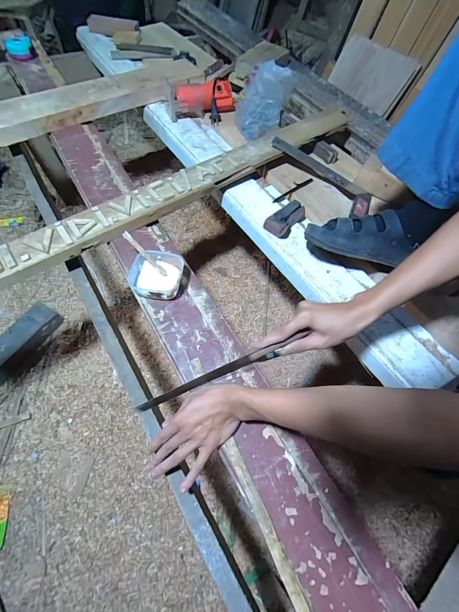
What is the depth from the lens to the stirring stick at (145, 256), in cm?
53.5
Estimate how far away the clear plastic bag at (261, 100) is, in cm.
78.9
